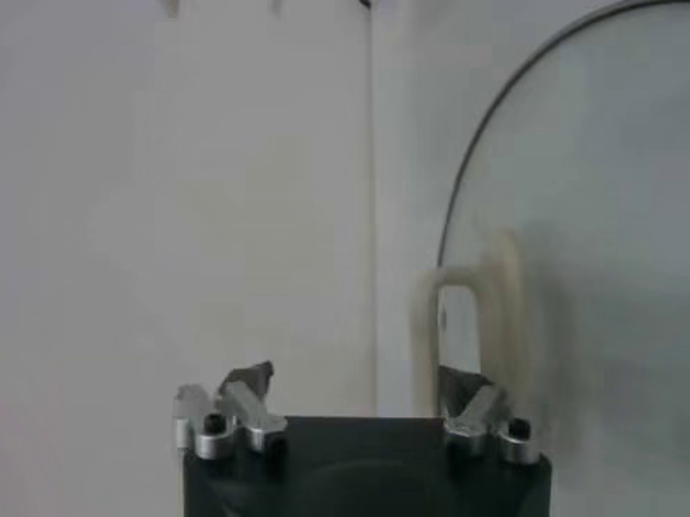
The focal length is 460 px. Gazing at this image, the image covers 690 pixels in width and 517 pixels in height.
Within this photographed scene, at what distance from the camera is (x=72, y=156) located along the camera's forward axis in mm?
505

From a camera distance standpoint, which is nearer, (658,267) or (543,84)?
(658,267)

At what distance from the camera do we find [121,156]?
51.4 cm

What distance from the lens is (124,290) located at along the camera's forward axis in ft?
1.68

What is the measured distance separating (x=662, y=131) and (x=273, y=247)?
42.6cm

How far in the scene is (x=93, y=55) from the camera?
509mm

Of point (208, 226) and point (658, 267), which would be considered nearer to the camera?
point (658, 267)

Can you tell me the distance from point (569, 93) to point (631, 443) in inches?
6.12

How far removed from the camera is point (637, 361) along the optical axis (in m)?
0.18

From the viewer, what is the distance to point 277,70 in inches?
21.54

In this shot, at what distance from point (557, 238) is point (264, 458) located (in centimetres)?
17.1

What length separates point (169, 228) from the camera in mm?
523

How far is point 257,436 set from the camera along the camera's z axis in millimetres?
148

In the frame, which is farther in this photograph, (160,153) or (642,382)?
(160,153)

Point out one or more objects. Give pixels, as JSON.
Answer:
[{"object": "handle", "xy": [468, 316]}]

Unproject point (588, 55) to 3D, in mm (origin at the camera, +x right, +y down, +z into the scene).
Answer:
(107, -89, 204)

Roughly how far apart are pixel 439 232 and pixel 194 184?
0.30m

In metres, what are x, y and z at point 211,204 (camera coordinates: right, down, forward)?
(-0.155, -0.062, 0.532)
